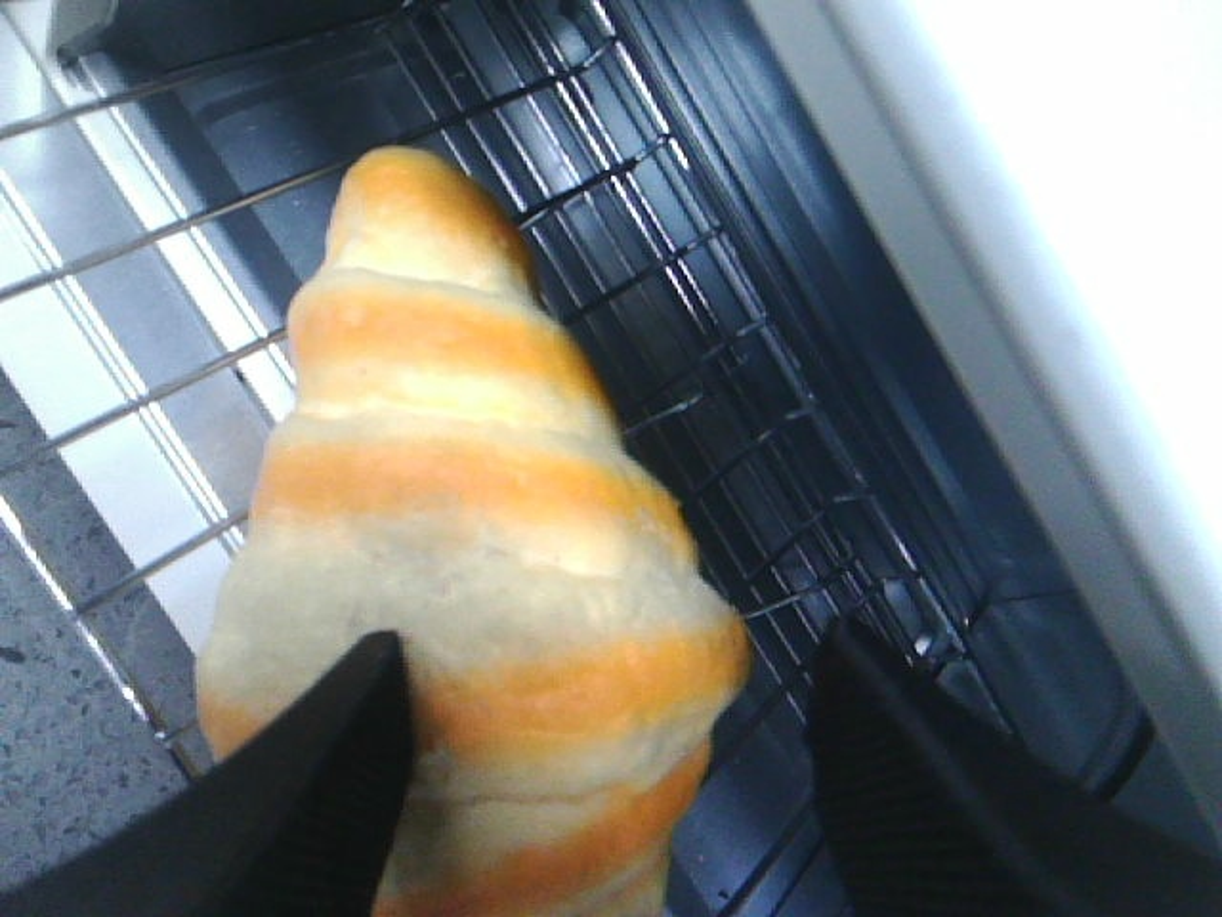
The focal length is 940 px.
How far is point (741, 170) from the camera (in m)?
0.28
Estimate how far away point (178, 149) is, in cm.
20.4
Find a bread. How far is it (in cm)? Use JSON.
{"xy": [451, 497], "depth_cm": 12.1}
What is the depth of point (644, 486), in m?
0.14
